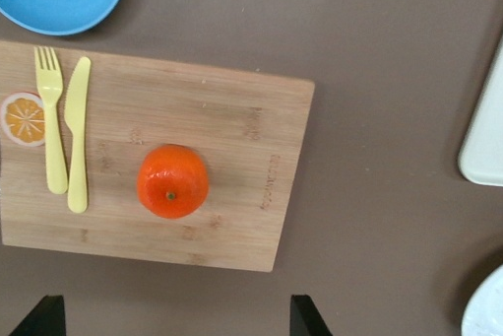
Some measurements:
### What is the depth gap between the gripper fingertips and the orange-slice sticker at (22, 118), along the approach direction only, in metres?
0.245 m.

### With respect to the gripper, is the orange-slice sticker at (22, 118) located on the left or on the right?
Left.

